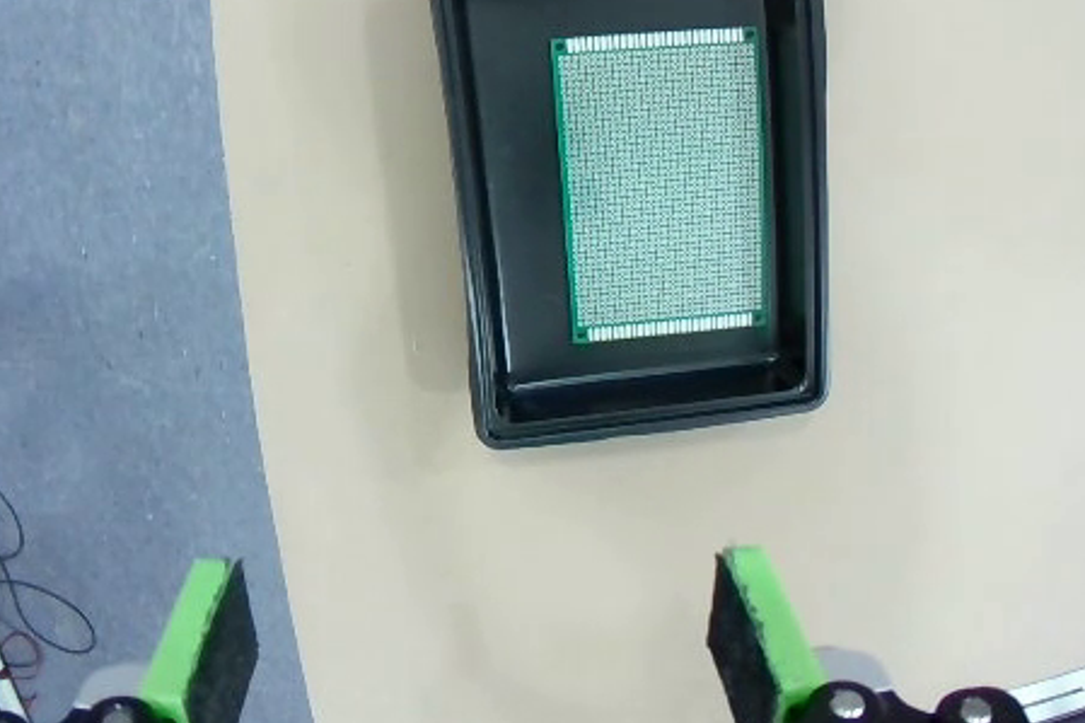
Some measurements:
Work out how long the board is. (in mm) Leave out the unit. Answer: 118
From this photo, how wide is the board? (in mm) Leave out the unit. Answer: 81
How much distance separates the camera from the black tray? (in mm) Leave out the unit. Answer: 330
